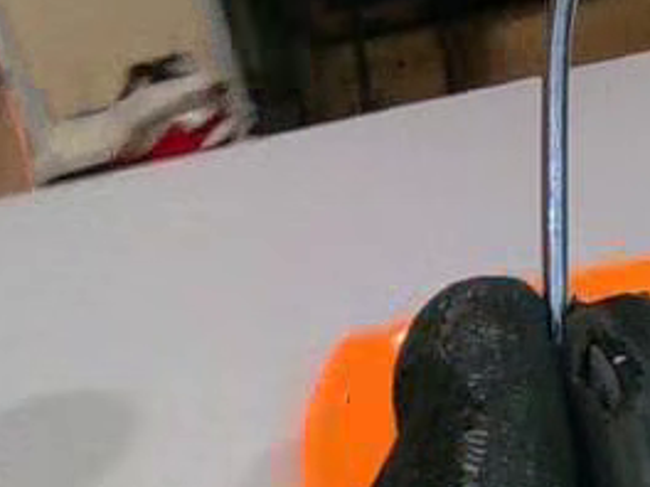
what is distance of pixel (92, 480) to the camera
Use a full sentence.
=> The camera is separated from pixel (92, 480) by 39.0 centimetres.
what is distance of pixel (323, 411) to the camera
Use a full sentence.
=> The camera is separated from pixel (323, 411) by 30.0 centimetres.
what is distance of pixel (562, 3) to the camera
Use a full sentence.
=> The camera is separated from pixel (562, 3) by 11.0 centimetres.
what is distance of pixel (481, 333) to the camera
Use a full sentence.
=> The camera is separated from pixel (481, 333) by 8.2 centimetres.
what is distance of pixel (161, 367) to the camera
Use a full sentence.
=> The camera is separated from pixel (161, 367) by 45.6 centimetres.
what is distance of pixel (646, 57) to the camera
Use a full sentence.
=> The camera is separated from pixel (646, 57) by 76.6 centimetres.
